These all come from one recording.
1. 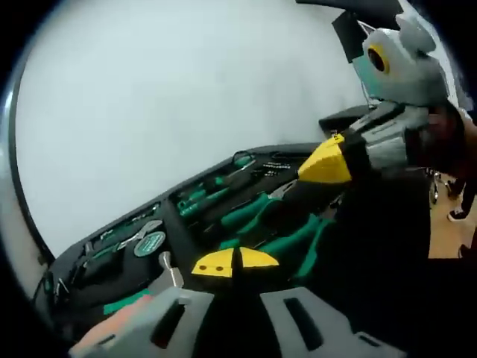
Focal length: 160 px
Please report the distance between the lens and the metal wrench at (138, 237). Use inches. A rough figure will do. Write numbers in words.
eight inches
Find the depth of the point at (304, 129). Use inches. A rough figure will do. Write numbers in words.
thirty-seven inches
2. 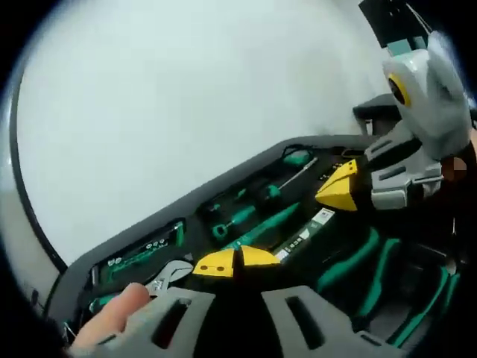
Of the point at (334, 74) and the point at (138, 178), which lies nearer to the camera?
the point at (138, 178)
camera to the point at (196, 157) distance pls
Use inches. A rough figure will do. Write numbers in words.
nineteen inches
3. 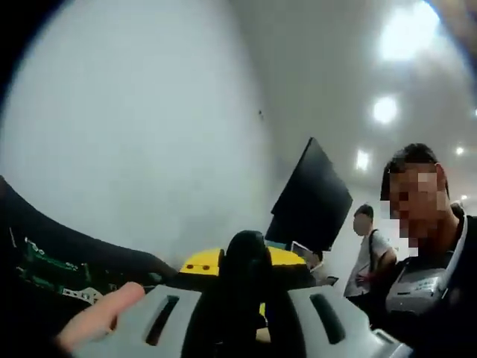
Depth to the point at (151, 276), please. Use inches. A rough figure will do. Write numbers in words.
fourteen inches
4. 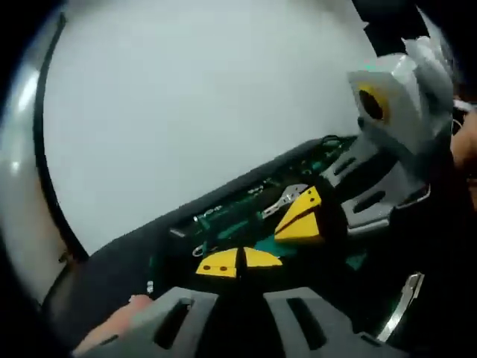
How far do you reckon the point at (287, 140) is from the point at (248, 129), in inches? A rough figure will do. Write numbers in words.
eight inches
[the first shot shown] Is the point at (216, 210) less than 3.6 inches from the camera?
no
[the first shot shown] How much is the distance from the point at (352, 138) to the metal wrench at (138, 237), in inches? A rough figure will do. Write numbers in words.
twelve inches
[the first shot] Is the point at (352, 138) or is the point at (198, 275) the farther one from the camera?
the point at (352, 138)
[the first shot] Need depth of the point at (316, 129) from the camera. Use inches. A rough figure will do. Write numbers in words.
forty inches
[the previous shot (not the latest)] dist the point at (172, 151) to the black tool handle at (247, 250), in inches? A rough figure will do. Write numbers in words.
twenty-nine inches
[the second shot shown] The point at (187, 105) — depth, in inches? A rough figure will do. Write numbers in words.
seventeen inches
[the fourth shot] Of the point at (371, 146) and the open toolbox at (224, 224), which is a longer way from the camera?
the open toolbox at (224, 224)
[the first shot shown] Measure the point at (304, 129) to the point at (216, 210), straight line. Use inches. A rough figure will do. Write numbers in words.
thirty-six inches
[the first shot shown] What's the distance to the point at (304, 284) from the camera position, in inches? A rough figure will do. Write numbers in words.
three inches
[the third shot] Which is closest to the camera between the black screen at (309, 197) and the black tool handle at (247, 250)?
the black tool handle
